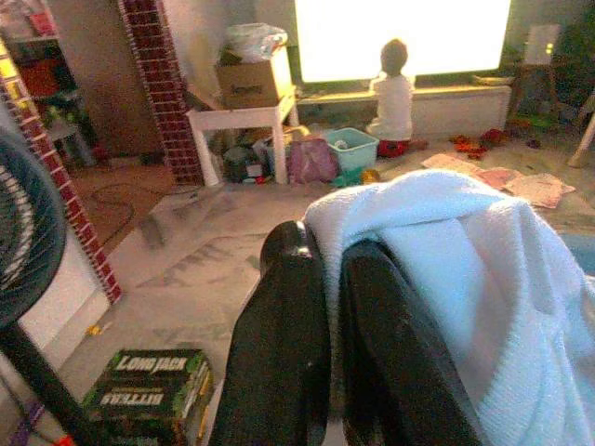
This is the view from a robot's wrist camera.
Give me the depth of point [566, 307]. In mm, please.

92 mm.

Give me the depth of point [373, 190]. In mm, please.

89 mm.

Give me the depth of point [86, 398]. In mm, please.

820 mm.

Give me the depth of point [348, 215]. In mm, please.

82 mm.

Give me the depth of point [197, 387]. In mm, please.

857 mm.

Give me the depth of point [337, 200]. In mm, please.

86 mm.

